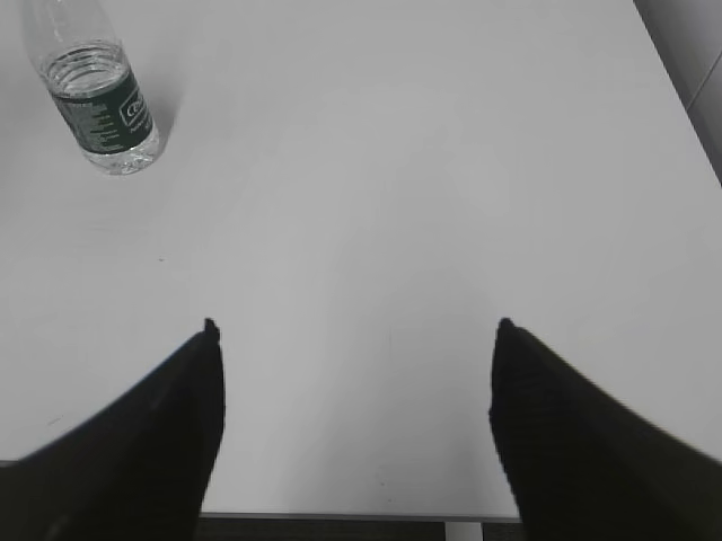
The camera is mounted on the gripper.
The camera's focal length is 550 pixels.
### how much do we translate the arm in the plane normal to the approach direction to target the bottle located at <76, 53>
18 cm to the left and 4 cm up.

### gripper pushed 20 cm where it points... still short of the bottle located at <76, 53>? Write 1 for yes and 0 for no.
1

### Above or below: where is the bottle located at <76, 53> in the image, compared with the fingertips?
Above.

